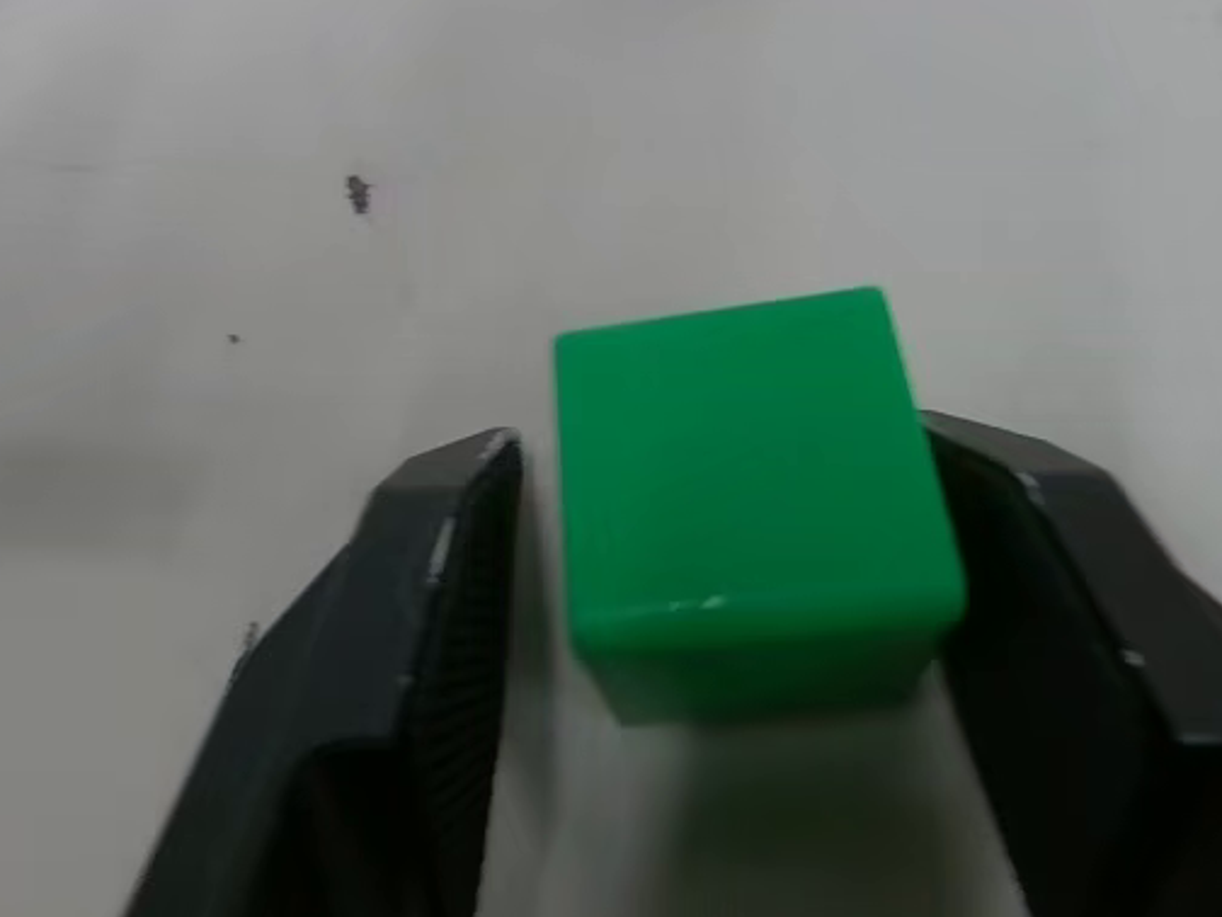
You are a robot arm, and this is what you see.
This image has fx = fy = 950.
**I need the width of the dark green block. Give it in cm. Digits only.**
2.9

